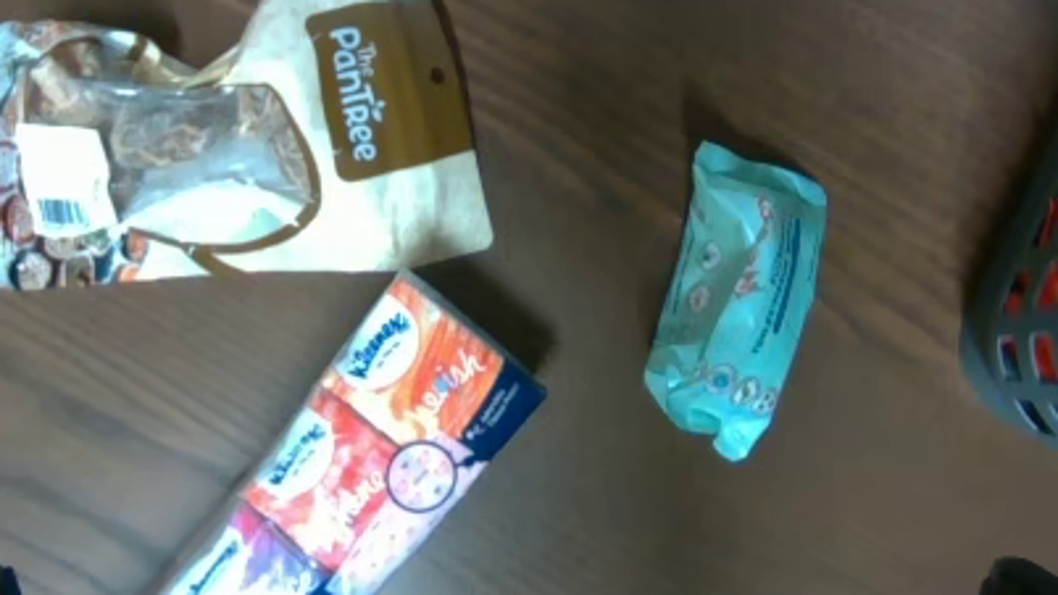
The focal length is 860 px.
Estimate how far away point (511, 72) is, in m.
0.40
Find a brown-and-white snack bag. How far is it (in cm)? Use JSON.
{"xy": [277, 159], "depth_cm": 36.1}
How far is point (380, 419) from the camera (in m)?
0.32
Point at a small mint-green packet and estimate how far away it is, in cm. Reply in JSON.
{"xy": [746, 283], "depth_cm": 34.0}
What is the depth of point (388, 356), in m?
0.32
